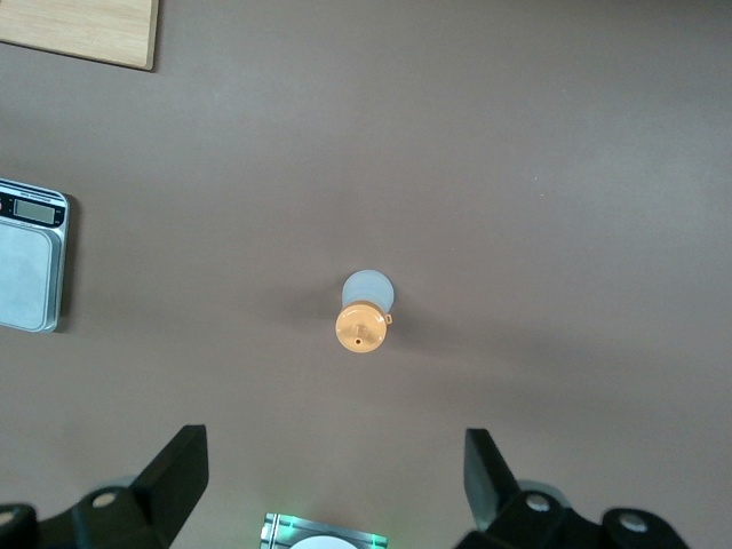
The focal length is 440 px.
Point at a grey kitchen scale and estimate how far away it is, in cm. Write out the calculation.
Pixel: (34, 212)
Endpoints: (34, 187), (34, 331)
Span in the image = 331 - 187 = 144 px
Physical span ≈ 19.8 cm
Distance = focal length × physical span / span in the image = 440 × 19.8 / 144 = 60.5 cm
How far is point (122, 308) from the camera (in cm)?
63.5
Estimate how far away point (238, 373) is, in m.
0.646
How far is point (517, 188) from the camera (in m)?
0.578
